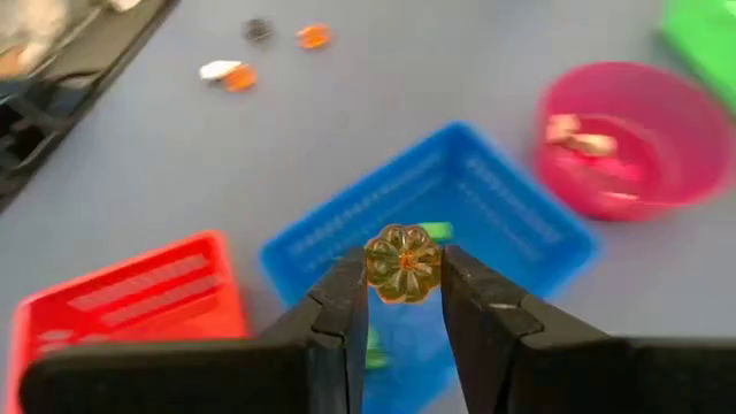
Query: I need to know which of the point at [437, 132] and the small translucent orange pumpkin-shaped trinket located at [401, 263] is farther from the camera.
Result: the point at [437, 132]
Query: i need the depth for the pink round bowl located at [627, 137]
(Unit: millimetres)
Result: approx. 286 millimetres
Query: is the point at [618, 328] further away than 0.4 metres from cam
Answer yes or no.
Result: no
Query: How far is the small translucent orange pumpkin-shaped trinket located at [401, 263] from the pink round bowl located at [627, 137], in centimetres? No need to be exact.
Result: approx. 27 centimetres
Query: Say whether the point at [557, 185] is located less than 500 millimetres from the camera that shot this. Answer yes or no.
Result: yes
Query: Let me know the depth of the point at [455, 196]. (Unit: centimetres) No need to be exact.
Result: approx. 27 centimetres
